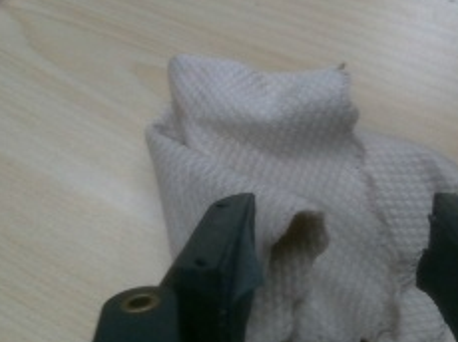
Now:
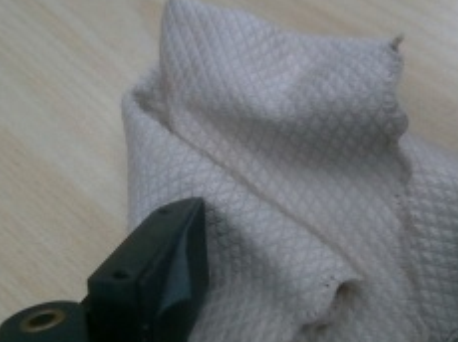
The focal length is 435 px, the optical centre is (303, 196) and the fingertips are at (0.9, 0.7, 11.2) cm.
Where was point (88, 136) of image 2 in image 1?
[116, 170]
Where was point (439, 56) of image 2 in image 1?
[370, 74]
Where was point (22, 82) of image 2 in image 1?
[51, 139]
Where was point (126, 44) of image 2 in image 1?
[130, 98]
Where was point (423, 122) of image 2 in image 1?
[367, 121]
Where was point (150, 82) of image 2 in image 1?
[164, 117]
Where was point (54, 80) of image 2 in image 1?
[78, 133]
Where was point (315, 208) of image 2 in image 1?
[300, 183]
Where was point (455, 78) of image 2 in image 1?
[384, 87]
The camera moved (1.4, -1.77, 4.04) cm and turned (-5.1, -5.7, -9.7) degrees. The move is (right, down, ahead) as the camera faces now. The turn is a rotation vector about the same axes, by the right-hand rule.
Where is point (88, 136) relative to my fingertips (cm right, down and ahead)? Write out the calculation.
In image 1: (116, 170)
Lens distortion: small
Without the rotation = (116, 170) rotated by (5.1, 5.7, 9.7) degrees = (173, 106)
Disparity in x = 173 − 88 = 85 px
Pixels from centre = 173 − 303 = -130 px
Depth = (focal length × move right − pixels from centre × move ahead) ÷ disparity = (435 × 1.4 − (-130) × 4.04) ÷ 85 = (609 − (-525.2)) ÷ 85 = 1134.2 ÷ 85 = 13.3 cm
Right of the camera = (x − centre x) × depth ÷ focal length = (88 − 303) × 13.3 ÷ 435 = -6.6 cm
Down from the camera = (y − centre y) × depth ÷ focal length = (136 − 196) × 13.3 ÷ 435 = -1.8 cm
Offset = (right, down, depth) − fingertips = (-6.6, -1.8, 13.3) − (0.9, 0.7, 11.2) = (-7.5, -2.5, 2.1) cm
Between the fingers? no
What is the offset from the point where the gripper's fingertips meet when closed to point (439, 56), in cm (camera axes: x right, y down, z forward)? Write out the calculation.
In image 1: (370, 74)
Lens distortion: small
Without the rotation = (370, 74) rotated by (5.1, 5.7, 9.7) degrees = (442, 45)
Disparity in y = 45 − 56 = -11 px
Pixels from centre = 45 − 196 = -151 px
Depth = (focal length × move down − pixels from centre × move ahead) ÷ disparity = (435 × (-1.77) − (-151) × 4.04) ÷ (-11) = (-769.95 − (-610.04)) ÷ (-11) = -159.91 ÷ (-11) = 14.5 cm
Right of the camera = (x − centre x) × depth ÷ focal length = (439 − 303) × 14.5 ÷ 435 = 4.5 cm
Down from the camera = (y − centre y) × depth ÷ focal length = (56 − 196) × 14.5 ÷ 435 = -4.7 cm
Offset = (right, down, depth) − fingertips = (4.5, -4.7, 14.5) − (0.9, 0.7, 11.2) = (3.6, -5.4, 3.3) cm
Between the fingers? no
